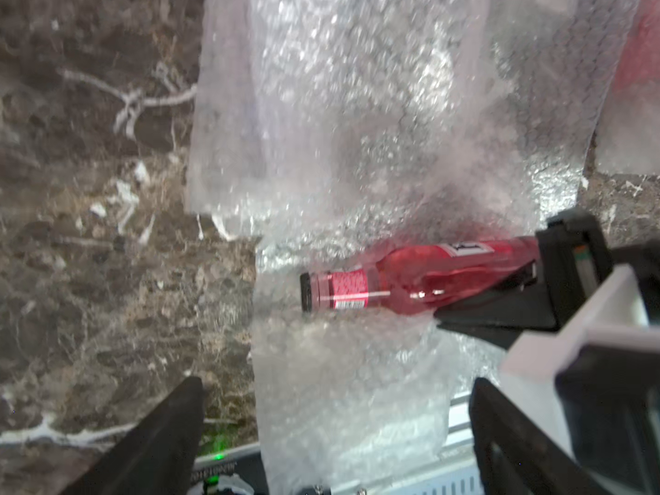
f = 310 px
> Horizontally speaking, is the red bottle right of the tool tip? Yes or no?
yes
